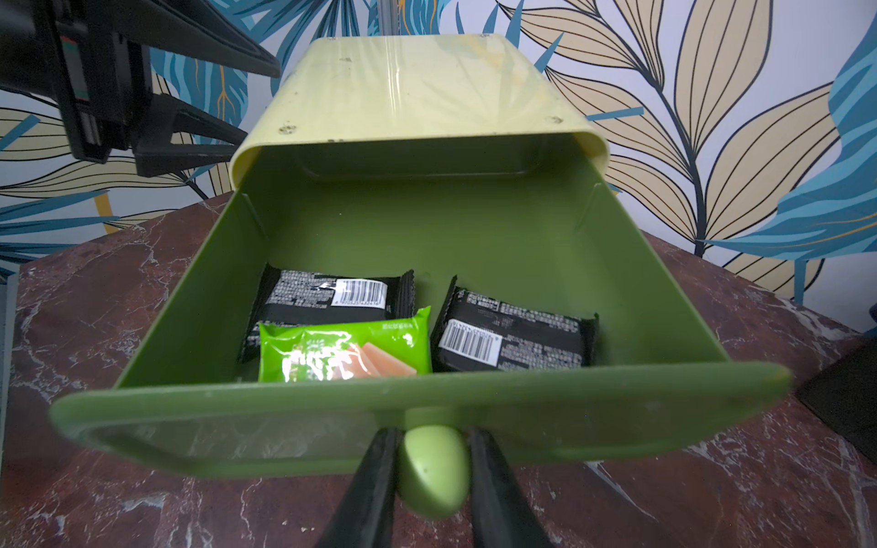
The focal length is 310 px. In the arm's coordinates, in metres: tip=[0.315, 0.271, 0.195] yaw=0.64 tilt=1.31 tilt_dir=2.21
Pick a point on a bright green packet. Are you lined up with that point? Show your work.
Bright green packet: pixel (303, 352)
Where the gripper would land if lowered vertically: (433, 445)
Gap right in the image: about -0.052 m
Gap up in the image: about 0.034 m
Image right, in the arm's axes = (cos(yaw), sin(yaw)) = (cos(0.64), sin(0.64)) = (0.802, 0.597)
Image up, in the arm's axes = (-sin(yaw), cos(yaw)) = (-0.597, 0.802)
Move = gap right * image right + gap up * image up = -0.052 * (0.802, 0.597) + 0.034 * (-0.597, 0.802) = (-0.062, -0.004) m
New position = tip + move = (0.315, 0.271) + (-0.062, -0.004) = (0.253, 0.267) m
Length of the move = sqrt((-0.062)^2 + (-0.004)^2) = 0.062 m
Lined up (within 0.02 m)? 0.062 >= 0.02, so no
